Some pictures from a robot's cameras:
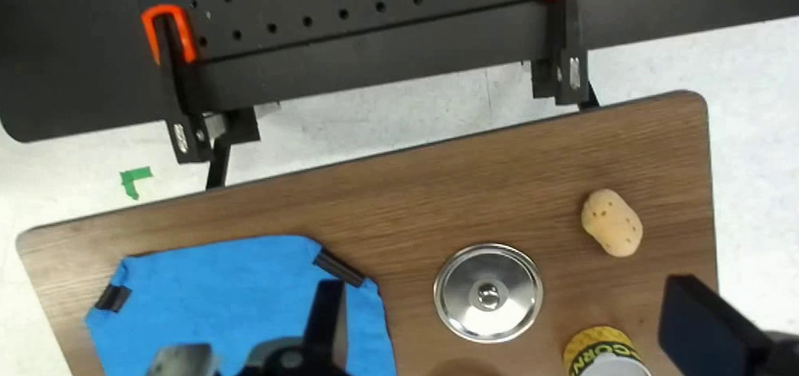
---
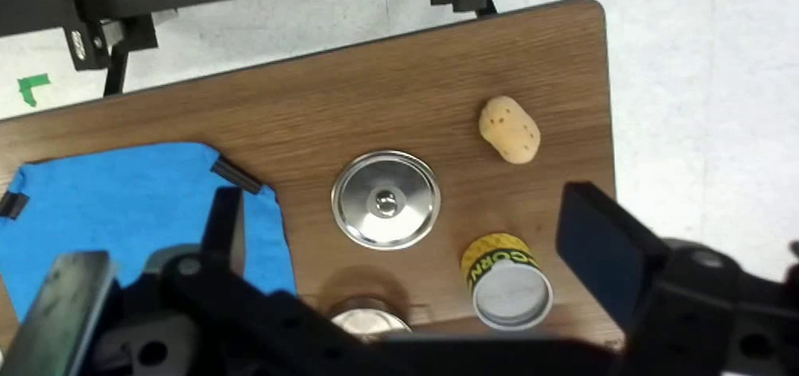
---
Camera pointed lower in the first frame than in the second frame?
No
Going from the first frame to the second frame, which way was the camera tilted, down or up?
Down
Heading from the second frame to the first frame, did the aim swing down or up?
Up
